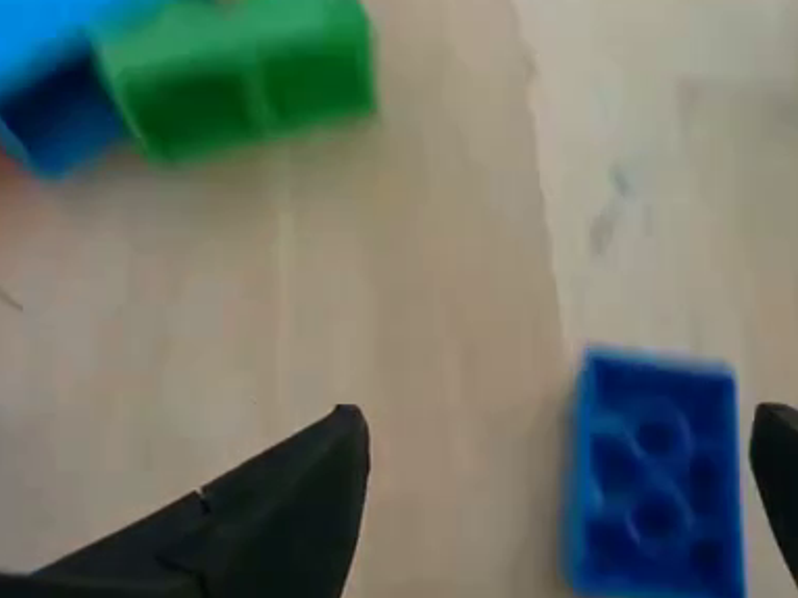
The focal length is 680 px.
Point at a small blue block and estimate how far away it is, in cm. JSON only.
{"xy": [657, 480], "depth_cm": 12.9}
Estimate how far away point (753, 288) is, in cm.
17.9
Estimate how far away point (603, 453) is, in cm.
13.1
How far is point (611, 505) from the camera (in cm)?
12.5
